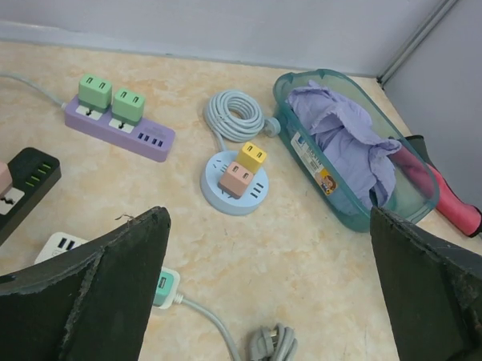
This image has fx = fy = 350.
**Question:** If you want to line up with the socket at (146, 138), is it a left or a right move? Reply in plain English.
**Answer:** The socket at (146, 138) is positioned to the gripper's left.

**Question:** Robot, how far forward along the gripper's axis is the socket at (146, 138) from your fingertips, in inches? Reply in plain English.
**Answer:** Measured along the approach axis, the fingertips are short of the socket at (146, 138) by 11.7 inches.

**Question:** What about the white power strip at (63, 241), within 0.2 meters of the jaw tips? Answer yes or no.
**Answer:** No.

